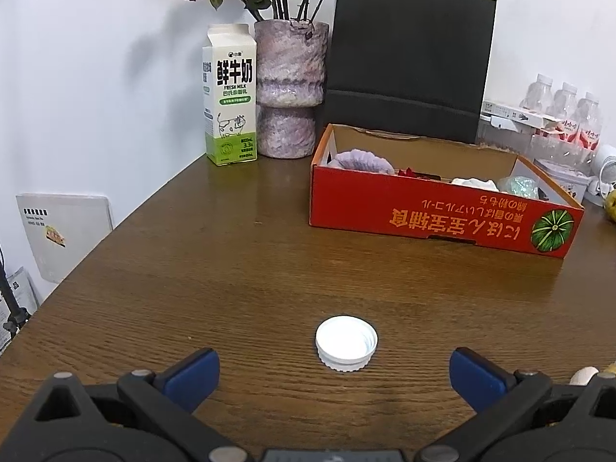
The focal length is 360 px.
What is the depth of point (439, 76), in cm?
49.3
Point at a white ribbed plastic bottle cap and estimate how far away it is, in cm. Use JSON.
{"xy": [346, 343], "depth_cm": 22.9}
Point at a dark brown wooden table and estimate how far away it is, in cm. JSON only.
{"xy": [192, 278], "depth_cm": 30.0}
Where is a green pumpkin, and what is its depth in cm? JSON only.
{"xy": [552, 231], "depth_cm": 36.7}
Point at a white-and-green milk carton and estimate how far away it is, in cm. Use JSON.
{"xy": [231, 96], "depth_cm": 49.7}
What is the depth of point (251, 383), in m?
0.21
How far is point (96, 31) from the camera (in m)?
0.56
